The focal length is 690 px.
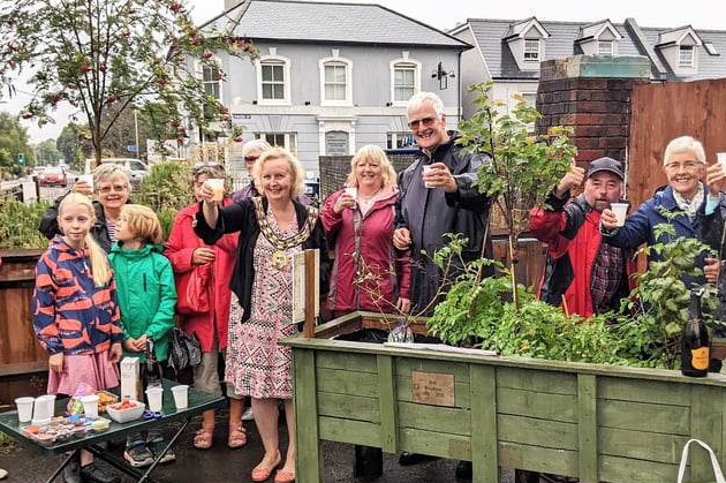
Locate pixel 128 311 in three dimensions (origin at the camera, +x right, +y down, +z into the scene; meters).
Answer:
(-1.46, 0.44, 4.31)

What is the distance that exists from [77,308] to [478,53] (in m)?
29.1

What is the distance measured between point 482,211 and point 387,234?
2.28 ft

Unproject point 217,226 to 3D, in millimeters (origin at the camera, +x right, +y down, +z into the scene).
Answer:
(-829, -85, 3939)

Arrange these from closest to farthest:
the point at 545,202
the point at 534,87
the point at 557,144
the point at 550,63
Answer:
the point at 557,144 → the point at 545,202 → the point at 550,63 → the point at 534,87

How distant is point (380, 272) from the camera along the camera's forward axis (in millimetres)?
4305

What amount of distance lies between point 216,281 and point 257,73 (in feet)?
76.8

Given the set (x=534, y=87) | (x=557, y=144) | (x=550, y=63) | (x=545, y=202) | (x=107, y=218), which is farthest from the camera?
(x=534, y=87)

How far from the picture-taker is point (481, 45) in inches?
1219

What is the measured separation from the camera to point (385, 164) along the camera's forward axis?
4.51 metres

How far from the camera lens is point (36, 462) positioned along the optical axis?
14.8ft

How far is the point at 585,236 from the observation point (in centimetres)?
395

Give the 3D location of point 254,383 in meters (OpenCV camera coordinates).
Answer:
(-0.63, 0.82, 4.03)

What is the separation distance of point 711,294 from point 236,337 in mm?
2557

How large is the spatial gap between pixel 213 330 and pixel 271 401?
80 cm

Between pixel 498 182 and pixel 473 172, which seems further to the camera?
pixel 473 172

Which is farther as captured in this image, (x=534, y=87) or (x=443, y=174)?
(x=534, y=87)

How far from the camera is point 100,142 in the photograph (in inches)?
247

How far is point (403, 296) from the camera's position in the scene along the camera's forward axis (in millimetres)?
4285

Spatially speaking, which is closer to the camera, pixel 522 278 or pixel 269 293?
pixel 269 293

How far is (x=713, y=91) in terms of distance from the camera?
16.2 ft

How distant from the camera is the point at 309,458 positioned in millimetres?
3349

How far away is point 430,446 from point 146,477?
5.27 ft
